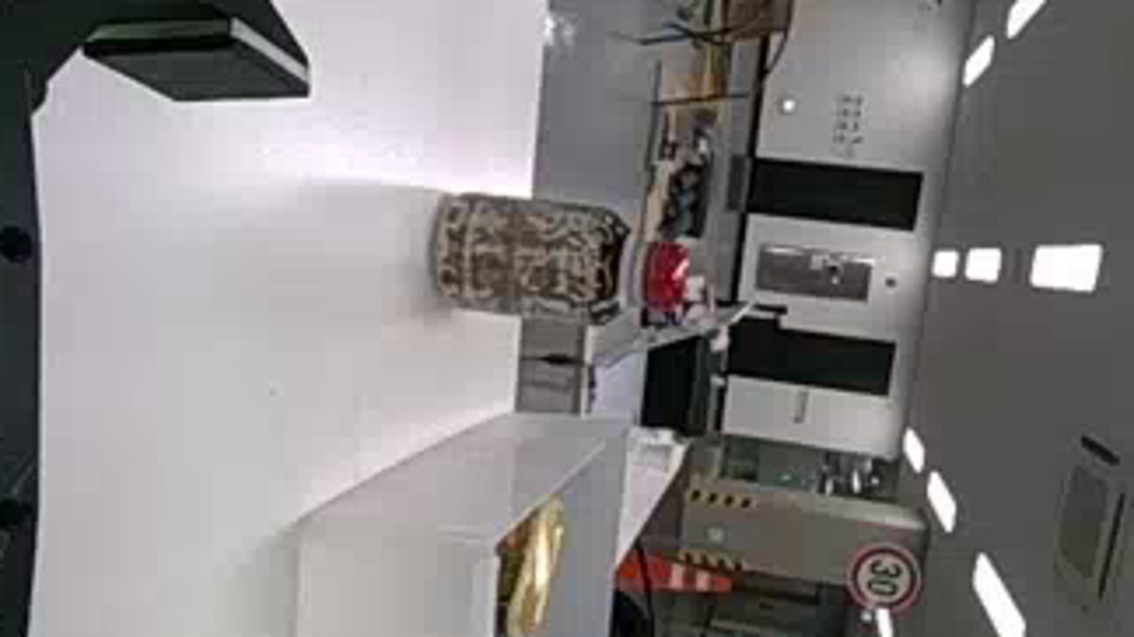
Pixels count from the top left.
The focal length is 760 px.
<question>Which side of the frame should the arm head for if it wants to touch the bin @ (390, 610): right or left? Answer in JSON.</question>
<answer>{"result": "left"}</answer>
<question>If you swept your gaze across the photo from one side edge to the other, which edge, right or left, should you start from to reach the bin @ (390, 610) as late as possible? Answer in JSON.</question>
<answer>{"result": "right"}</answer>
